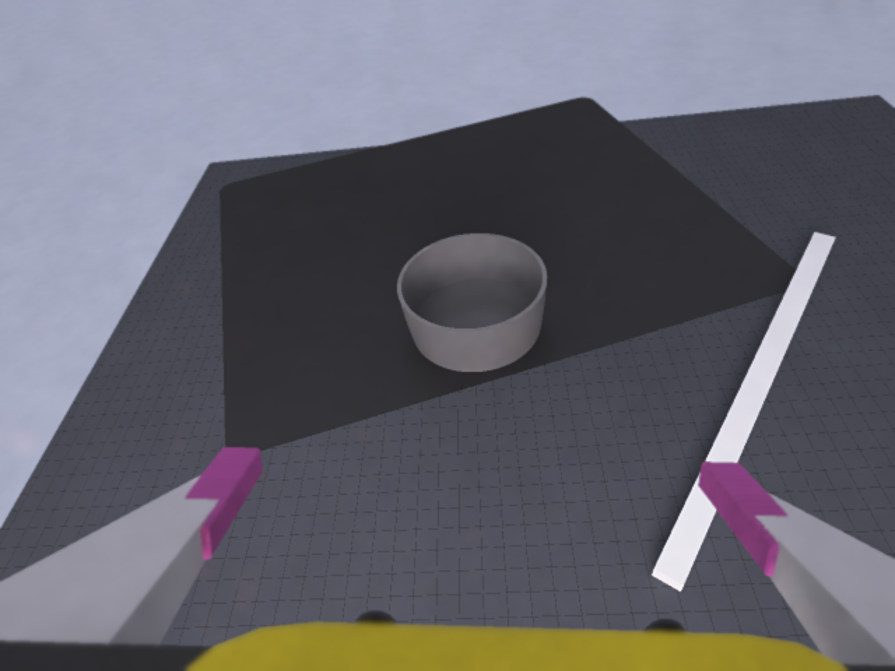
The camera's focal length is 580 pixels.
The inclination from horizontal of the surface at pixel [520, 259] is 86°.
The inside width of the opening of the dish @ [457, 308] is 86mm.
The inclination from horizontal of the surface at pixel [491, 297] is 0°.
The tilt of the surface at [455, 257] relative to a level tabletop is 85°.
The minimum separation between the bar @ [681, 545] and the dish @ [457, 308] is 114mm.
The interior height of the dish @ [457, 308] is 35mm.
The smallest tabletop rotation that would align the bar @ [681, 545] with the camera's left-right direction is 54°.
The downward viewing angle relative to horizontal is 46°.
